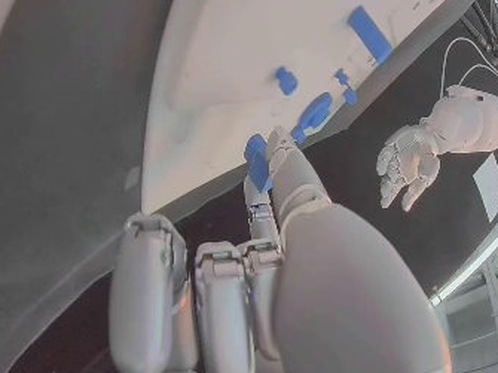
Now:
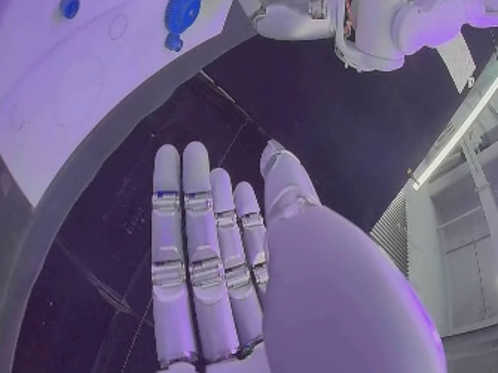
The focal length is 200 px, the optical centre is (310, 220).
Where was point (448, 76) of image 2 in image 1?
[481, 206]
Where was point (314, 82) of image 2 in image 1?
[364, 188]
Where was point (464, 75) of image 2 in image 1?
[496, 205]
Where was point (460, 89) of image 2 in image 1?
[490, 219]
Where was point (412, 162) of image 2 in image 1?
[439, 280]
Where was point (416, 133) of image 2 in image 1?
[446, 254]
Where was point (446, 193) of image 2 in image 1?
[463, 314]
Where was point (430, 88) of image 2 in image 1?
[464, 215]
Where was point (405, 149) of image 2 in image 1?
[433, 268]
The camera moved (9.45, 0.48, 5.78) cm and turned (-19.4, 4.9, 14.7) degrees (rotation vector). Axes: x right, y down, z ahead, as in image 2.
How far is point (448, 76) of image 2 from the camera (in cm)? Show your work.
In image 1: (481, 206)
Lens distortion: too large to triangulate
Depth ≈ 87.1 cm
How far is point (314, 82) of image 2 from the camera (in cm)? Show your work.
In image 1: (364, 188)
Lens distortion: too large to triangulate
Depth ≈ 87.3 cm
